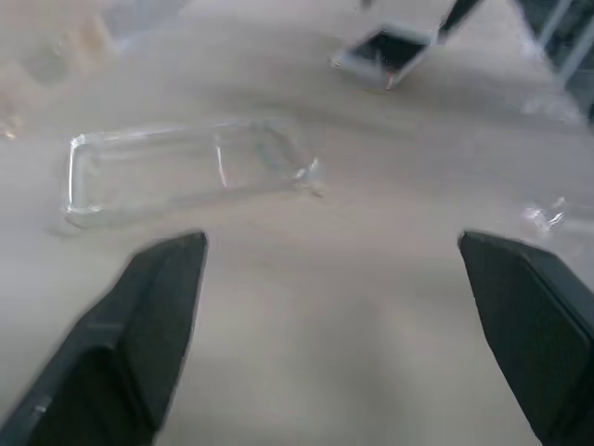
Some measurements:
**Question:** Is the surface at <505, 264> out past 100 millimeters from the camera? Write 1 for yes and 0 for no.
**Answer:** 0

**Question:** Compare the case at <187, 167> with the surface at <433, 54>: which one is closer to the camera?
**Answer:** case at <187, 167>

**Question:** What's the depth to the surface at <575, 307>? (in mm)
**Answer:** 60

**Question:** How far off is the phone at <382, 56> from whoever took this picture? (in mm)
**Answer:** 281

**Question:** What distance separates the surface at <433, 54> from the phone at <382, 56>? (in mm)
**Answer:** 49

